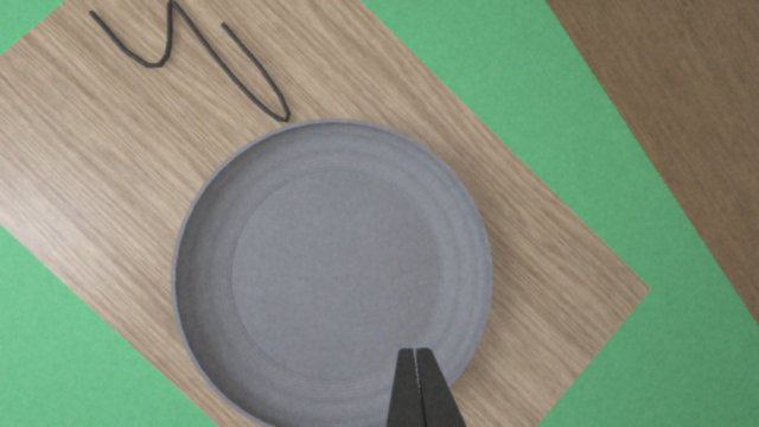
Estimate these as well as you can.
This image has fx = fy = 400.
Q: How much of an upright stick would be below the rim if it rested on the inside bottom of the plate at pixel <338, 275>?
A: around 0.8 inches
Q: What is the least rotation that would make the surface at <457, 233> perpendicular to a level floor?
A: around 69°
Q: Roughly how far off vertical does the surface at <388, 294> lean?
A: around 90°
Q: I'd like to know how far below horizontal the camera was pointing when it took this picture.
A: around 83°
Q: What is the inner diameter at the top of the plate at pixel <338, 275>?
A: around 9.1 inches
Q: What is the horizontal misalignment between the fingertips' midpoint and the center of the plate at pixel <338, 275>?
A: around 1.2 inches
